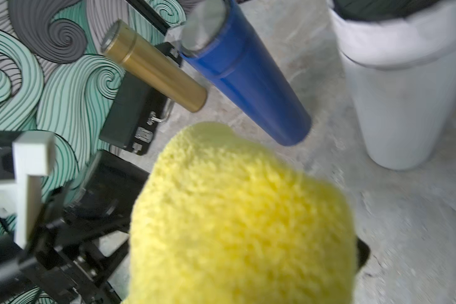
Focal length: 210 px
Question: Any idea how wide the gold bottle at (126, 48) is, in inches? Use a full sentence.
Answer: A gripper closing on the gold bottle at (126, 48) needs an opening of about 2.4 in.

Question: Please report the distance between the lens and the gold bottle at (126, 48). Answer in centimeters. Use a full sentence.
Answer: The distance from the camera to the gold bottle at (126, 48) is 36.0 cm.

